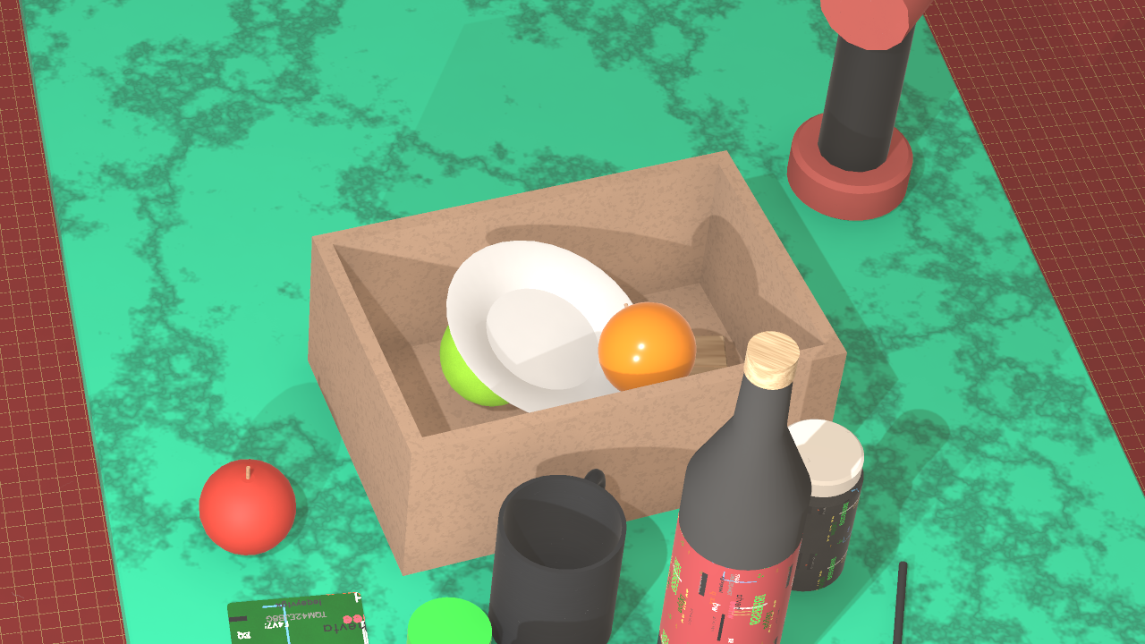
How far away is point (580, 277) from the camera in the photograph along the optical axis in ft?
6.97

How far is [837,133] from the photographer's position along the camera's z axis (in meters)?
2.28

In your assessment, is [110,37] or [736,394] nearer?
[736,394]

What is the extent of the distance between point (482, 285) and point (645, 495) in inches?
6.92

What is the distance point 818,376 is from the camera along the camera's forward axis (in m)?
2.06

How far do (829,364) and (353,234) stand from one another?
1.069ft

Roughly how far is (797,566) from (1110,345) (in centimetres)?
124.1

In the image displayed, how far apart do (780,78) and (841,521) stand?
0.51 metres

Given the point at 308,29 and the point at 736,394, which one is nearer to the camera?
the point at 736,394

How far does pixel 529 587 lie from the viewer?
195.2 cm

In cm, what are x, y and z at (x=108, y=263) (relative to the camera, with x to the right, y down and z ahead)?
(-32.6, -4.1, 222.1)

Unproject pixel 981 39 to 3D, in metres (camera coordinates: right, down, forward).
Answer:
(0.457, -0.315, 3.524)

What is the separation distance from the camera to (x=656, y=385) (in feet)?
6.62

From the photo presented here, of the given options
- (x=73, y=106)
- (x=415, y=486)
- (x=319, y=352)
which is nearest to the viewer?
(x=415, y=486)

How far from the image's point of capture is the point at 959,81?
136.66 inches

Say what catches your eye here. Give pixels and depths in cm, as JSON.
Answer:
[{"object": "bottle", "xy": [742, 514], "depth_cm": 185.0}, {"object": "plate", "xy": [533, 322], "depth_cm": 209.6}]

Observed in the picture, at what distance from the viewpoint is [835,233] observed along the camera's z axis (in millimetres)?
2304

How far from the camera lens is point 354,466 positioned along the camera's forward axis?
210.8 cm
